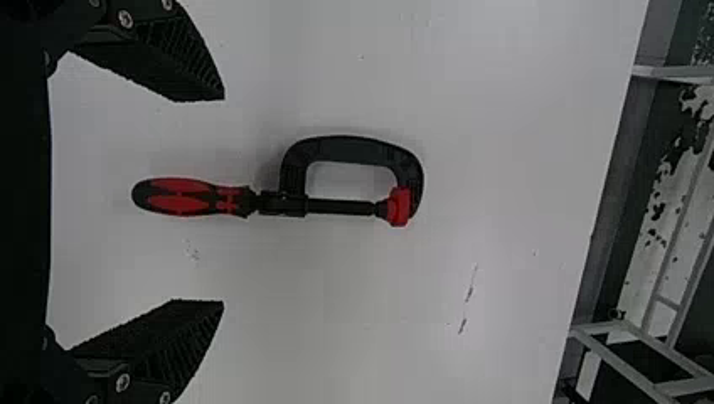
1. Has the point at (x=196, y=54) got more than 0.07 m of space between it and the camera?
yes
2. Let me know the depth of the point at (x=172, y=249). Round it.
0.27 m
3. quick q: the point at (x=586, y=280) under 0.7 m from the cam?
no
4. Tell me which of the point at (x=448, y=106) and the point at (x=696, y=204) is more distant from the lens.
the point at (x=696, y=204)
5. closer to camera: the point at (x=554, y=22) or the point at (x=179, y=186)?
the point at (x=179, y=186)
6. What is the distance between the point at (x=196, y=54) and the point at (x=172, y=249), measured point to point? Round it.
0.18 m
